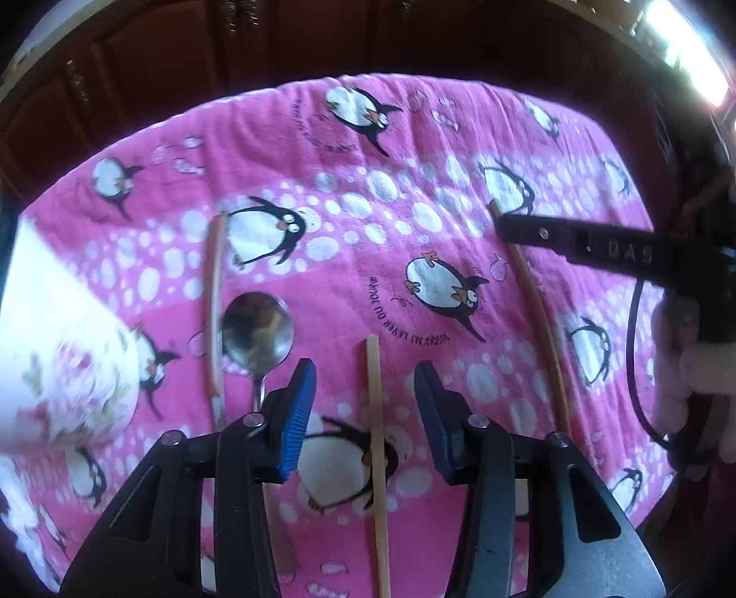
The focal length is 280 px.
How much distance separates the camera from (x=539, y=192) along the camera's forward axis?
0.202 m

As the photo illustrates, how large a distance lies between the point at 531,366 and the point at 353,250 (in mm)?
132

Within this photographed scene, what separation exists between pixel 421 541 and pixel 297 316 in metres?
0.144

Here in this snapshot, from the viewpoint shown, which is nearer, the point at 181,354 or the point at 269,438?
the point at 269,438

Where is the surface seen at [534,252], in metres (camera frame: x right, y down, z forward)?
(0.129, -0.037, 0.184)

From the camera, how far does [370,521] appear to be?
0.113m

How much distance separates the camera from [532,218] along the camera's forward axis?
5.27 inches

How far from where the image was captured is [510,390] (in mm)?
144

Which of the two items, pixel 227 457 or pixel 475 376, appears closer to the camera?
pixel 227 457

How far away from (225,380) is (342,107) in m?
0.188

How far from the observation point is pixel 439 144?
0.607 ft

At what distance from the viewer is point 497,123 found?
0.189m

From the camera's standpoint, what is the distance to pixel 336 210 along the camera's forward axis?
0.178m

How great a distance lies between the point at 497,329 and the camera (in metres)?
0.158

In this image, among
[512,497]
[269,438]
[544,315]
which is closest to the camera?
[512,497]

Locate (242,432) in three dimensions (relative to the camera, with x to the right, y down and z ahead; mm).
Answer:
(-36, 39, 72)

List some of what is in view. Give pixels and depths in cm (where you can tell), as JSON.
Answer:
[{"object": "pale wooden chopstick", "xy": [378, 442], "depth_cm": 12.9}, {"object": "wooden handle", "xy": [214, 295], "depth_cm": 14.9}, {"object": "metal spoon", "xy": [258, 327], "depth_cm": 13.8}, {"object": "pink penguin cloth", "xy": [368, 193], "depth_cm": 18.3}, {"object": "cup", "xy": [55, 359]}]

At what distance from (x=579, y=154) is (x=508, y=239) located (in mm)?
198
